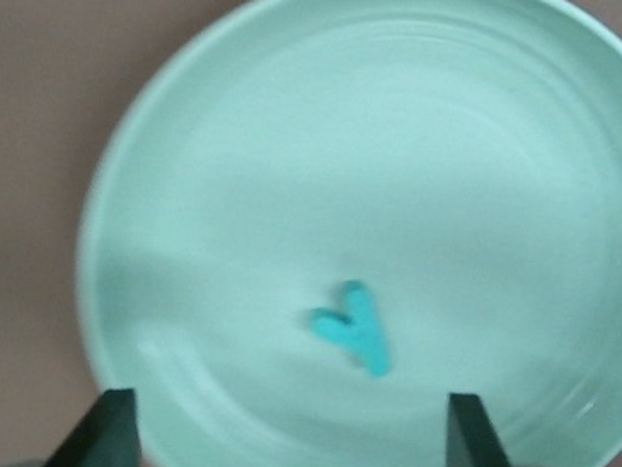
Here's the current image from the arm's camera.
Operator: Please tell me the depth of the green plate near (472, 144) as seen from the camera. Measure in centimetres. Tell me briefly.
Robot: Roughly 21.9 cm from the viewpoint.
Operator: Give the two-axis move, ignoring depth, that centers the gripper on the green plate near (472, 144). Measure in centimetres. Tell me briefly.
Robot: Just 5.6 cm right and 6.5 cm up.
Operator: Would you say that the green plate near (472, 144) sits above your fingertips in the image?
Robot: Yes.
